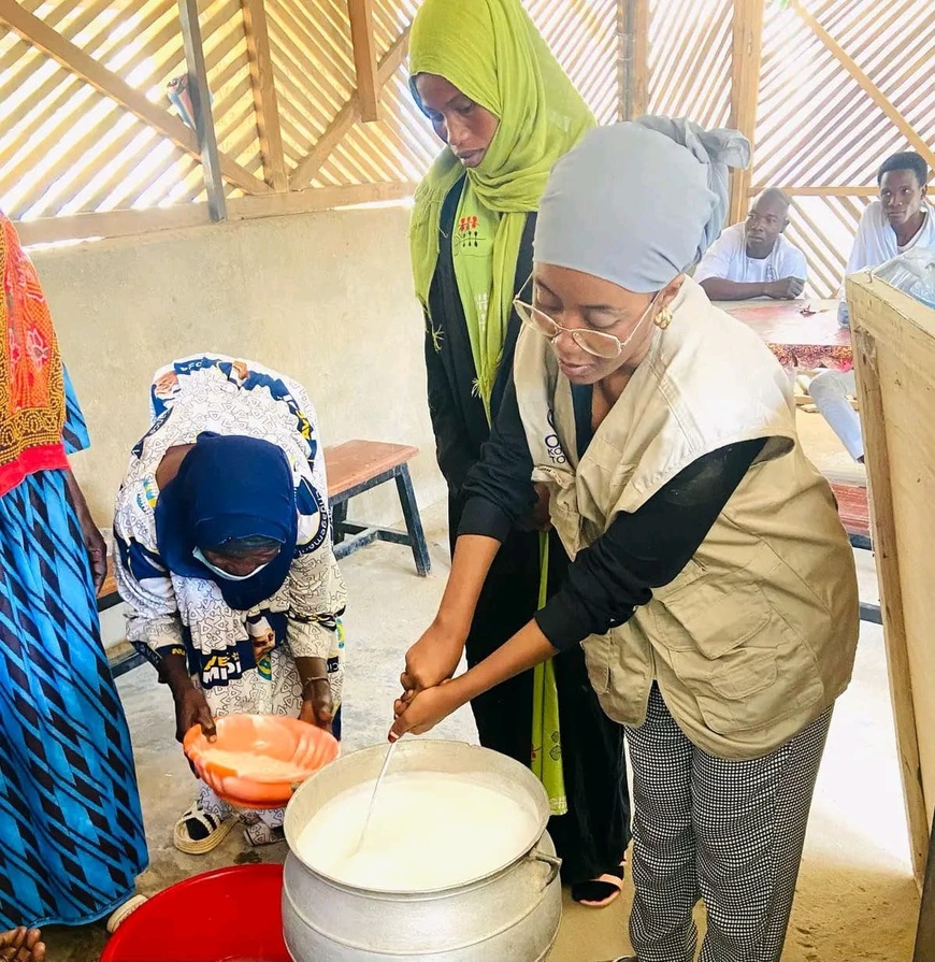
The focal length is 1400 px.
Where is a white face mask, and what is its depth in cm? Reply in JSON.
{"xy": [226, 573], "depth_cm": 243.8}
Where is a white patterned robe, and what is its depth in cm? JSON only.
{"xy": [198, 603], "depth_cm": 255.5}
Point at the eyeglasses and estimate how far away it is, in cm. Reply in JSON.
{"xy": [578, 334], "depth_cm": 184.8}
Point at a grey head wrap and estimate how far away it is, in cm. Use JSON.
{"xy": [638, 200], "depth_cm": 177.2}
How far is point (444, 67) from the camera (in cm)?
222.9
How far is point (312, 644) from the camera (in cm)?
268.5
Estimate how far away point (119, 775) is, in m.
2.572
